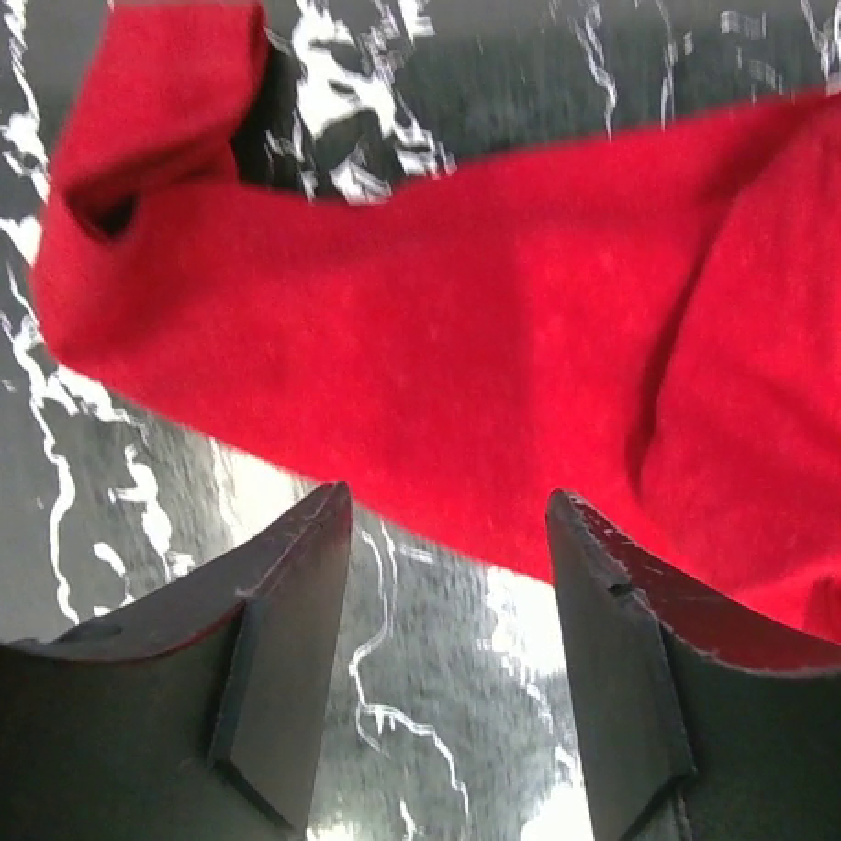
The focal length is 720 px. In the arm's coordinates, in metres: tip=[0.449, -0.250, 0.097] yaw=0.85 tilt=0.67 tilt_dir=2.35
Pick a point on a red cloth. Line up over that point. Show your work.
Red cloth: pixel (746, 325)
Spot straight below the gripper: (439, 446)
Offset right in the image: about 0.083 m
Offset up in the image: about 0.034 m
Image right, in the arm's axes = (cos(yaw), sin(yaw)) = (cos(0.85), sin(0.85)) = (0.660, 0.751)
Image up, in the arm's axes = (-sin(yaw), cos(yaw)) = (-0.751, 0.660)
Move = offset right * image right + offset up * image up = 0.083 * (0.660, 0.751) + 0.034 * (-0.751, 0.660) = (0.029, 0.085) m
Goal = tip + move = (0.449, -0.250) + (0.029, 0.085) = (0.478, -0.165) m
Length of the move = sqrt(0.029^2 + 0.085^2) = 0.090 m
Lined up to begin with (within 0.02 m)? 0.090 >= 0.02, so no
